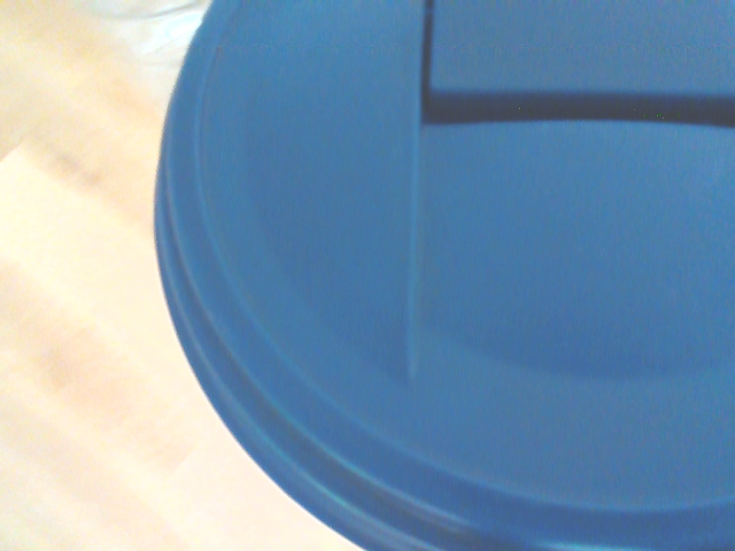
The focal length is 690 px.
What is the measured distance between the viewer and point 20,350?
38.9 cm

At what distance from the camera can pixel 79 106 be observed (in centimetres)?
41.6

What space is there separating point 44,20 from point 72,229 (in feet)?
0.441

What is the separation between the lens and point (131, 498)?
1.266 feet

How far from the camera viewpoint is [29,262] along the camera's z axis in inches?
15.60

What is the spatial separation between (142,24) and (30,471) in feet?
0.884

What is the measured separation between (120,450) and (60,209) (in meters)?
0.141

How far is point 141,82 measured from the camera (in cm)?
42.7

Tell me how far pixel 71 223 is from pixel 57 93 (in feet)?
0.260

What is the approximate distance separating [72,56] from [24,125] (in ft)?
0.172

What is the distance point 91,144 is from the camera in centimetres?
41.3

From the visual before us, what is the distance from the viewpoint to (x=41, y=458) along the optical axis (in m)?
0.382

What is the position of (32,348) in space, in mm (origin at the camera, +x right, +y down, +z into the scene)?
(-187, 44, 391)

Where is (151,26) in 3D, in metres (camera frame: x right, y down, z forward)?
(-0.135, -0.150, 0.435)

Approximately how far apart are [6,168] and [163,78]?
10.4 cm

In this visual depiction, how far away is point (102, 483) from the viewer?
38.5 centimetres

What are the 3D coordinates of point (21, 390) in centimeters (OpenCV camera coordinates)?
(-19.1, 6.7, 38.5)

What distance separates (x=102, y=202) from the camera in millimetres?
412
